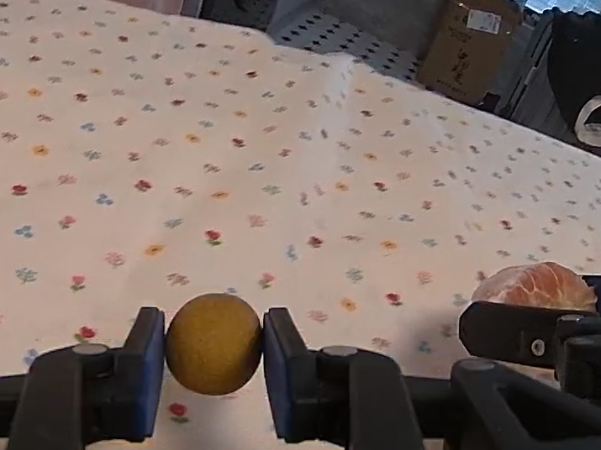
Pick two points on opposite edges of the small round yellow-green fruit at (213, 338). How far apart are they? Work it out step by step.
Real size ≈ 2.4 cm
Edges: (213, 294), (213, 395)
Size in pixels = 395 − 294 = 101 px
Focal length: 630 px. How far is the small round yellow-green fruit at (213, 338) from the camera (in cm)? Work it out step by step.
Distance from the camera = focal length × real size ÷ size in pixels = 630 × 2.4 ÷ 101 = 15.0 cm
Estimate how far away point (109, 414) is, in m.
0.099
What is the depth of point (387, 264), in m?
0.285
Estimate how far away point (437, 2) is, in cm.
249.4
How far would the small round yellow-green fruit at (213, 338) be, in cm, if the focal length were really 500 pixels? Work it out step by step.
Distance from the camera = focal length × real size ÷ size in pixels = 500 × 2.4 ÷ 101 = 11.9 cm
